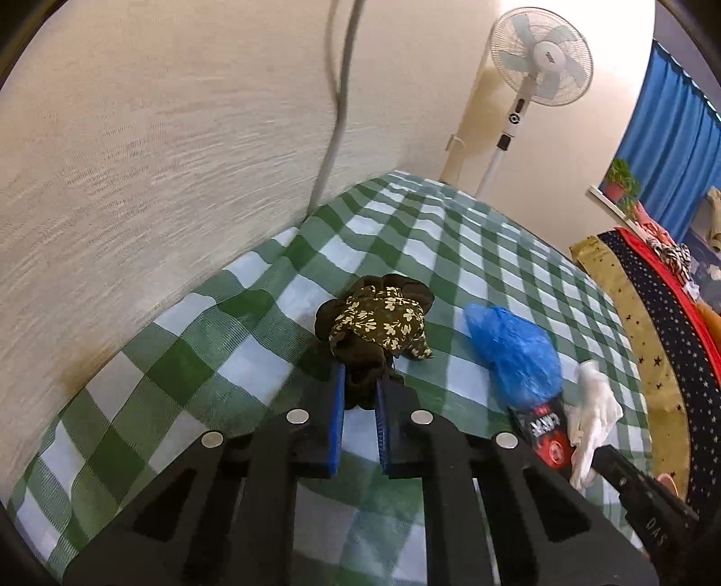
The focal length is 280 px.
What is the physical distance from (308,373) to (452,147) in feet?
4.394

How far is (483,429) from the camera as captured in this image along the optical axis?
0.144 m

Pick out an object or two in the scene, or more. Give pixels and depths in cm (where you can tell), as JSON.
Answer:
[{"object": "dark floral cloth wad", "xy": [378, 315], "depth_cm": 13.0}, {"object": "green checked tablecloth", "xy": [253, 360], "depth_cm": 13.1}, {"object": "wall cable", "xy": [342, 101]}, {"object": "standing fan", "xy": [536, 49]}, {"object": "bag", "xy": [517, 355], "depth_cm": 16.0}]

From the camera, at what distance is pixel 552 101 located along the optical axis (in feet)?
2.294

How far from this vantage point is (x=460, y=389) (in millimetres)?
161

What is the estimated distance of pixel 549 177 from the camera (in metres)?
1.069

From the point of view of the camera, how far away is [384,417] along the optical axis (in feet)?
0.267

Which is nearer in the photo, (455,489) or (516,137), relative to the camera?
(455,489)

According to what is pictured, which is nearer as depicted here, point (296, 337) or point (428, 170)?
point (296, 337)

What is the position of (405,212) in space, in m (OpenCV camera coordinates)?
(0.053, -0.096, 0.312)

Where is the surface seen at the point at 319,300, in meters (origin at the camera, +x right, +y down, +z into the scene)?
(-0.026, 0.004, 0.174)

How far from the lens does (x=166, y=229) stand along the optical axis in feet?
0.370

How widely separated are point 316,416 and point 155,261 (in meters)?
0.114

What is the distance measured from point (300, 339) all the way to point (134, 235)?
4.14 inches

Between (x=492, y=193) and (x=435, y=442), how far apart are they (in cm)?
146.8

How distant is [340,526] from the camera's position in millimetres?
90

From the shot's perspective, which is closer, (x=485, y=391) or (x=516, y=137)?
(x=485, y=391)

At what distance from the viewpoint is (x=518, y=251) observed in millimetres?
350
